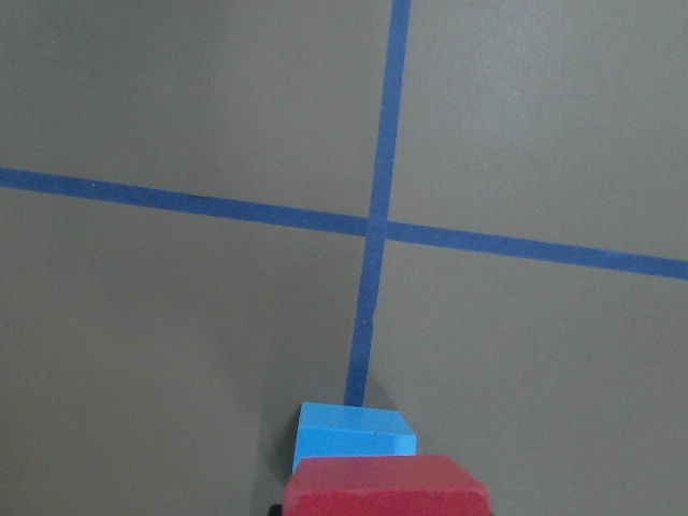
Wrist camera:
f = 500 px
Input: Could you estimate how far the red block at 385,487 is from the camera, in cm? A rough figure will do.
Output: 13
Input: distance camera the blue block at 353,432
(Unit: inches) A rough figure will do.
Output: 8
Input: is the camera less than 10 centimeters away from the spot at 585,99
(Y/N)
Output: N
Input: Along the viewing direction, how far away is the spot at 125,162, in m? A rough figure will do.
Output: 0.26
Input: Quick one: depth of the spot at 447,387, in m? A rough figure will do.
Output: 0.25
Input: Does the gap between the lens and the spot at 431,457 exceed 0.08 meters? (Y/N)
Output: Y
